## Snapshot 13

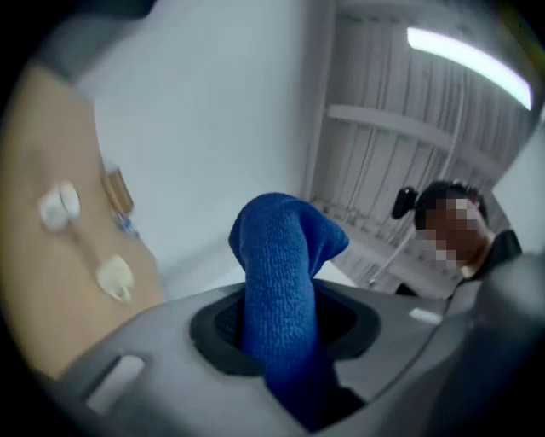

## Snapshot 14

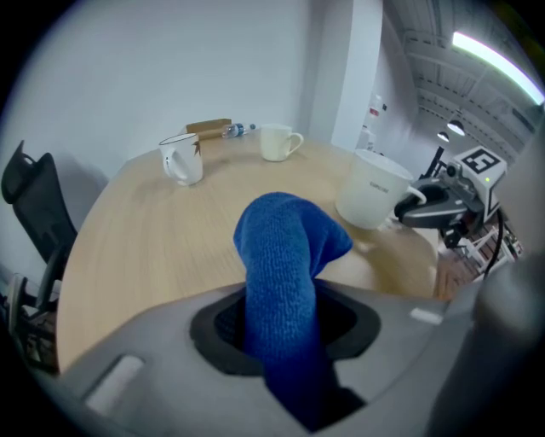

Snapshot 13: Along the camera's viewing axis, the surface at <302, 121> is 112.9 cm out.
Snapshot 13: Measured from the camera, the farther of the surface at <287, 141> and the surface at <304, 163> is the surface at <304, 163>.
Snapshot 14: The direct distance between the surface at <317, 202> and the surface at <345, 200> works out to 5.0 cm.
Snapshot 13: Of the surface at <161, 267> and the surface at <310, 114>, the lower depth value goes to the surface at <161, 267>.
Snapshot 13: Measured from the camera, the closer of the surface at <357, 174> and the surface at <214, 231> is the surface at <214, 231>.
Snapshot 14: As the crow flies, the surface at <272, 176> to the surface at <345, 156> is 36.9 cm.
